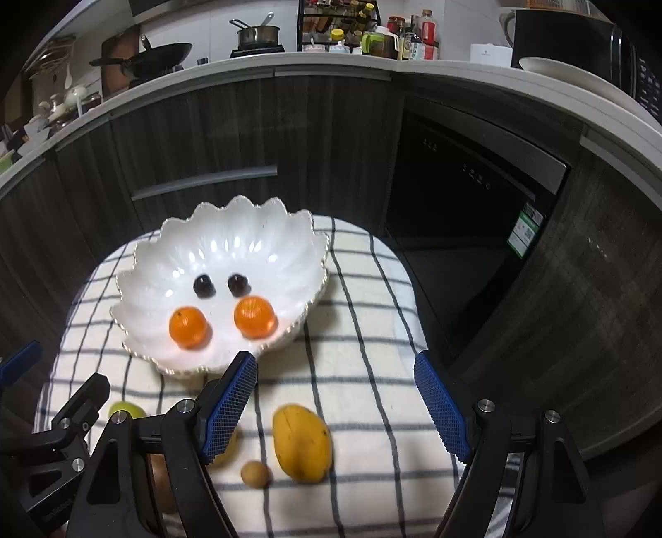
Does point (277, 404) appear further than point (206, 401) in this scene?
Yes

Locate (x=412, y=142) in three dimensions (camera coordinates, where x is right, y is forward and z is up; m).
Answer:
(0.227, 0.643, 0.418)

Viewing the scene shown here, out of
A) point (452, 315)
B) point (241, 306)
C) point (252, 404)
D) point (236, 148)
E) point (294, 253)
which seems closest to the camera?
point (252, 404)

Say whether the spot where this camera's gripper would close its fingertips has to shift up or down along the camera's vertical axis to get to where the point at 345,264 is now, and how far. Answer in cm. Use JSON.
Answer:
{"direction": "up", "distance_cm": 6.7}

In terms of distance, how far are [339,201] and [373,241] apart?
1.809 ft

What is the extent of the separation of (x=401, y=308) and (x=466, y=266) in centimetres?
28.6

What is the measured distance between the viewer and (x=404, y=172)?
737 mm

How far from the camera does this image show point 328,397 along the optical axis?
0.242m

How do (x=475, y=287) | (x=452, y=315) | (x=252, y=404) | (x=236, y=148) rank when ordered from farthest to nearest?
(x=236, y=148)
(x=452, y=315)
(x=475, y=287)
(x=252, y=404)

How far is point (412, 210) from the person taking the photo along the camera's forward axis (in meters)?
0.736

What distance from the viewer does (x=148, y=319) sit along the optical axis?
0.859 feet

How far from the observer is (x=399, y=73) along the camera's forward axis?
0.576 metres

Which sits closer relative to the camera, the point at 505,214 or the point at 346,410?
the point at 346,410

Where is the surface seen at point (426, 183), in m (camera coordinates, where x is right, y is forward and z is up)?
(0.247, 0.622, 0.276)

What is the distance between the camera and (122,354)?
0.801 ft

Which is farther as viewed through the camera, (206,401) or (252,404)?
(252,404)

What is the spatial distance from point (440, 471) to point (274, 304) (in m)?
0.268

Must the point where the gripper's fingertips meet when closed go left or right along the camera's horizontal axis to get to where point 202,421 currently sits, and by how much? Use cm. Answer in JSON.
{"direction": "left", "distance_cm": 4.4}

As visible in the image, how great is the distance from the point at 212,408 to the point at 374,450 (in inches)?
7.48

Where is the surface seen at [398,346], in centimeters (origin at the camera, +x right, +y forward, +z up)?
(7.4, 28.6, -7.0)

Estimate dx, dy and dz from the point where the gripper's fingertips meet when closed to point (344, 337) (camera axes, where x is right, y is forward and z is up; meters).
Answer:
(0.010, 0.164, -0.023)

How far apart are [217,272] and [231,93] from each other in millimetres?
610

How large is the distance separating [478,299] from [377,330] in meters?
0.308

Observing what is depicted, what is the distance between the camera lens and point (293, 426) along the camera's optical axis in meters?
0.191

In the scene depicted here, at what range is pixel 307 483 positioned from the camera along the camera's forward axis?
0.585 feet

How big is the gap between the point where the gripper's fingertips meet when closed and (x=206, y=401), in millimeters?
71

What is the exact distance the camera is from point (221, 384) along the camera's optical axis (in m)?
0.086
